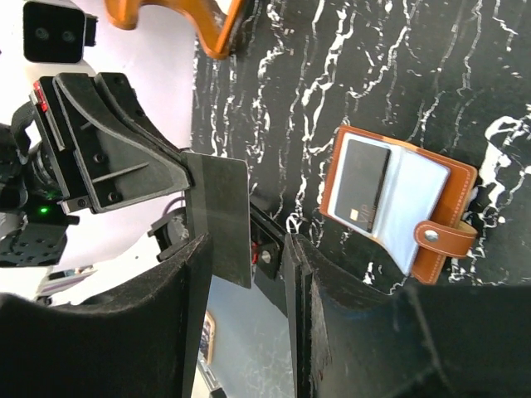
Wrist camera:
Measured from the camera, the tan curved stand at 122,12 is 0.44 metres away.
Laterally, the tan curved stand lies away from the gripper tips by 0.18 metres to the left.
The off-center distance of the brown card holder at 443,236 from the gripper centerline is 0.14 metres to the right.
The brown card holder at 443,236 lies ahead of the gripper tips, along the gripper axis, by 0.04 metres.
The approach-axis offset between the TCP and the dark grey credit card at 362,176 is 0.14 metres.
